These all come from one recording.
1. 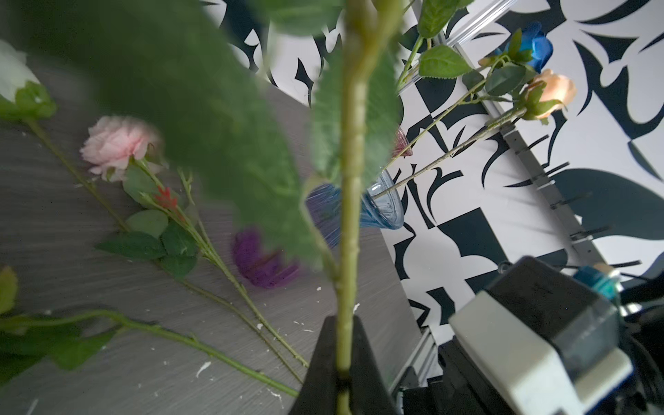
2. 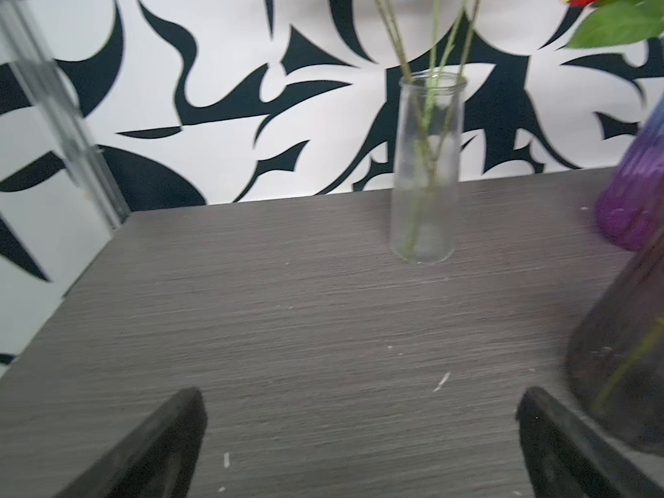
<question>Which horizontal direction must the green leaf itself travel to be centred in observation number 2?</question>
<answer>left</answer>
